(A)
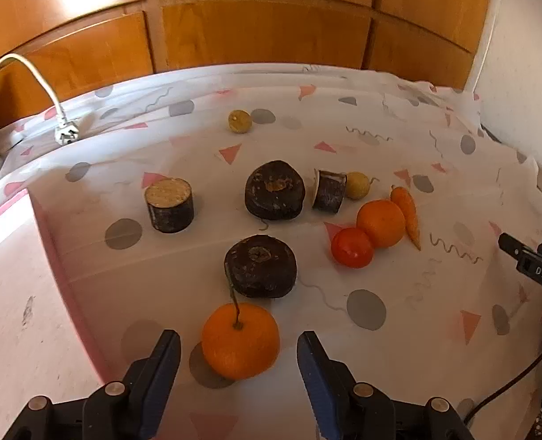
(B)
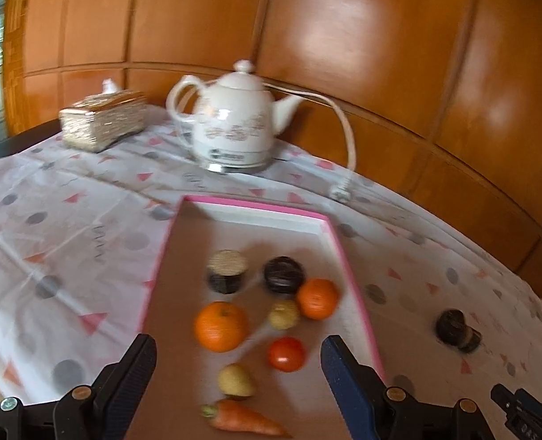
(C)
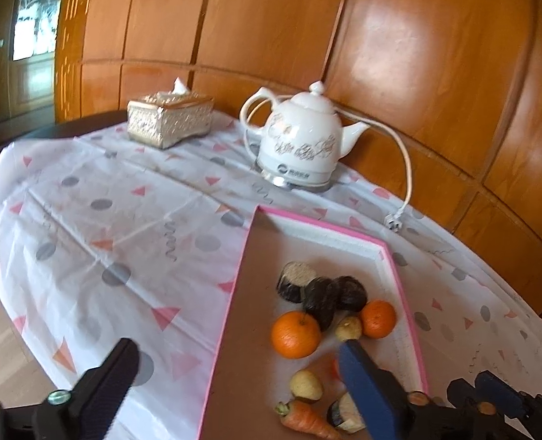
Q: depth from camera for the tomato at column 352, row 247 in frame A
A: 178 millimeters
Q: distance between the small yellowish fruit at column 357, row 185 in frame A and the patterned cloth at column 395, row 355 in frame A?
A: 143 millimeters
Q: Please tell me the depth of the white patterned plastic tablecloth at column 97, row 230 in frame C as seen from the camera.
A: 276 millimeters
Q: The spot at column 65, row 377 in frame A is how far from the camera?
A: 108 millimeters
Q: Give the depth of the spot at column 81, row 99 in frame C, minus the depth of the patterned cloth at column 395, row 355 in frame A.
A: 854 millimeters
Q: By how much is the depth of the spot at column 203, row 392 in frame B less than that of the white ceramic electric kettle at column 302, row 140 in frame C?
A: 280 millimeters
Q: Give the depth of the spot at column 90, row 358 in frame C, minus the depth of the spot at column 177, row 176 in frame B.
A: -247 millimeters
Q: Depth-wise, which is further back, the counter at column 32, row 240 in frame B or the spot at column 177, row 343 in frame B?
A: the counter at column 32, row 240 in frame B
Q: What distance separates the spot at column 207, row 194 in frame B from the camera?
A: 386 millimeters
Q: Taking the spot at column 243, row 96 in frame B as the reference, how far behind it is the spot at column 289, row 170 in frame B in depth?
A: 115 millimeters
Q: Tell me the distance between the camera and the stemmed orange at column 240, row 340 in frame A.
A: 115 millimeters
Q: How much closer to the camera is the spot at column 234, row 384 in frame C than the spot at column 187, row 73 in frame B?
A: 397 millimeters
